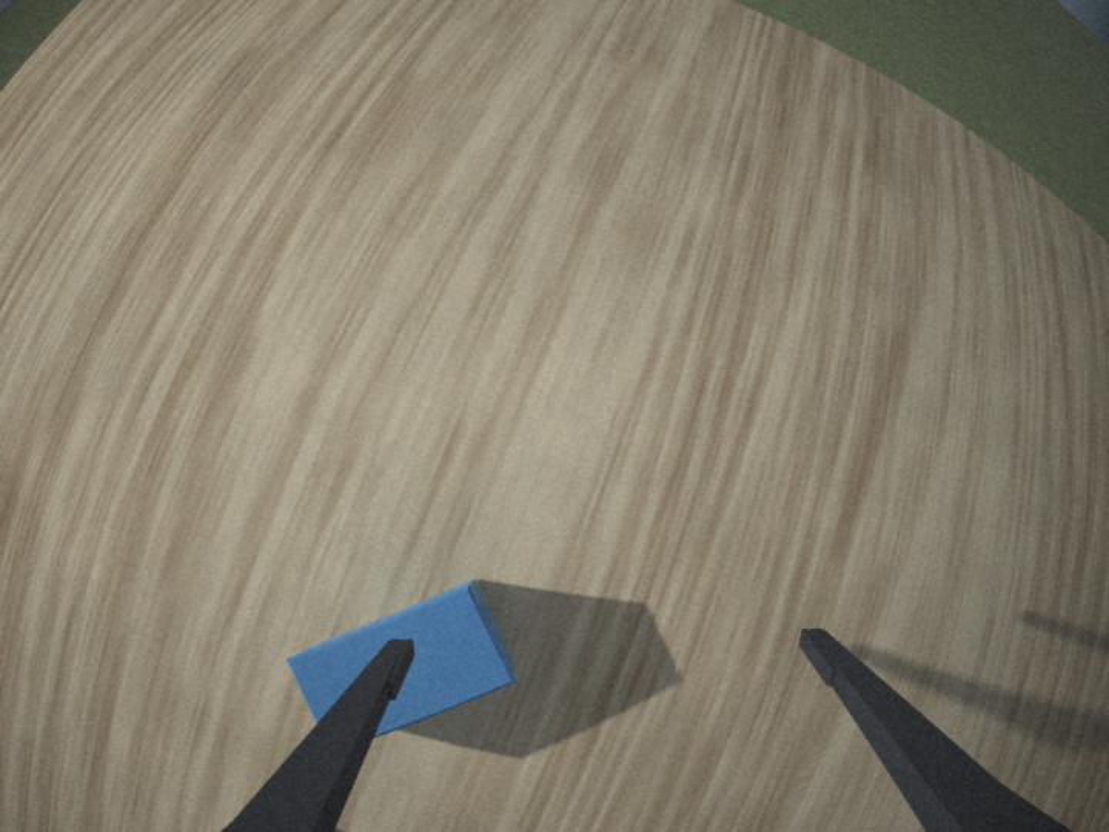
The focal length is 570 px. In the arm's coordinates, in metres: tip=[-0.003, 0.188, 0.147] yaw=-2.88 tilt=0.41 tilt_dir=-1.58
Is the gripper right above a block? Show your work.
Block: pixel (438, 667)
Going straight down, the gripper lands at: (559, 604)
Error right in the image ~ -0.045 m
Error up in the image ~ -0.017 m
Image right, in the arm's axes = (cos(yaw), sin(yaw)) = (cos(-2.88), sin(-2.88)) = (-0.966, -0.259)
Image up, in the arm's axes = (-sin(yaw), cos(yaw)) = (0.259, -0.966)
Move = error right * image right + error up * image up = -0.045 * (-0.966, -0.259) + (-0.017) * (0.259, -0.966) = (0.039, 0.028) m
Goal = tip + move = (-0.003, 0.188) + (0.039, 0.028) = (0.036, 0.216) m
Distance to move = sqrt(0.039**2 + 0.028**2) = 0.048 m
Lined up (within 0.02 m)? 0.048 >= 0.02, so no
